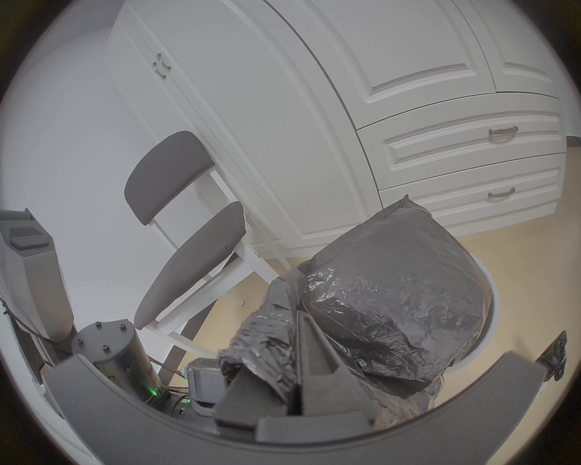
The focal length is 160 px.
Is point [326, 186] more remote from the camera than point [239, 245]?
yes
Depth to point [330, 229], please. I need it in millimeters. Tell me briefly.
I'd say 590 mm.
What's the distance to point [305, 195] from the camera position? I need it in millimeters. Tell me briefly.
It's about 523 mm away.
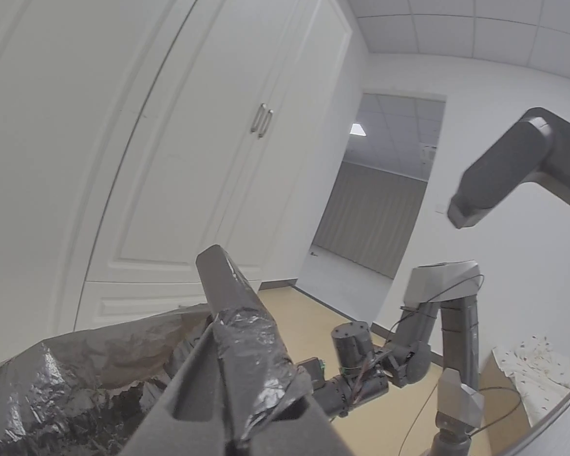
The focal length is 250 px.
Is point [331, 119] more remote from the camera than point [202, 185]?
yes
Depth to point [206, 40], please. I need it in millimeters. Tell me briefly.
I'd say 529 mm.
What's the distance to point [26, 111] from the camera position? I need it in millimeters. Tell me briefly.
It's about 282 mm away.
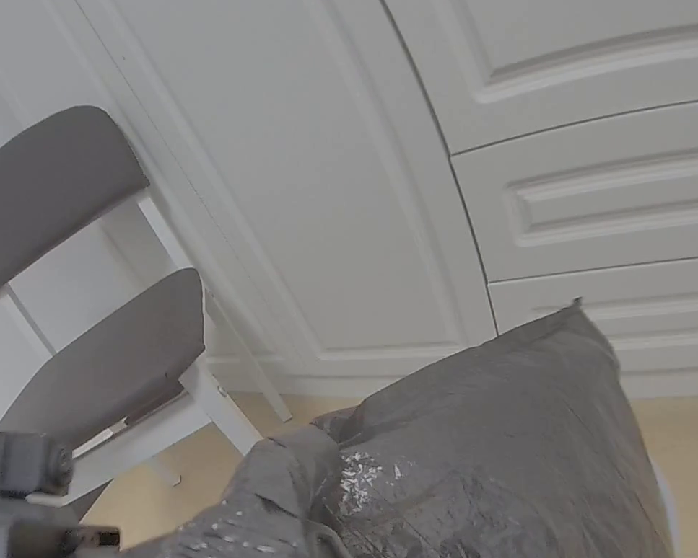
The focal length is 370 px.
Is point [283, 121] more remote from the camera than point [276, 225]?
no
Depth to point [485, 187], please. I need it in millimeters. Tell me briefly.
I'd say 446 mm.
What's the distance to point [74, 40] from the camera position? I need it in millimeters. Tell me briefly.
It's about 485 mm away.
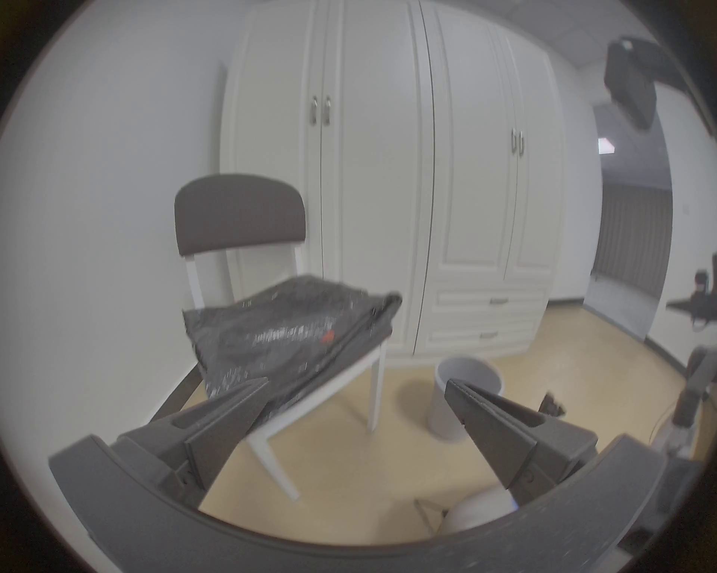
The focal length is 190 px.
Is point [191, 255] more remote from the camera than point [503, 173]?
no
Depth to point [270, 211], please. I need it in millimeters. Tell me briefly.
I'd say 523 mm.
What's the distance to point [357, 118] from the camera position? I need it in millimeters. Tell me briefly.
It's about 533 mm away.
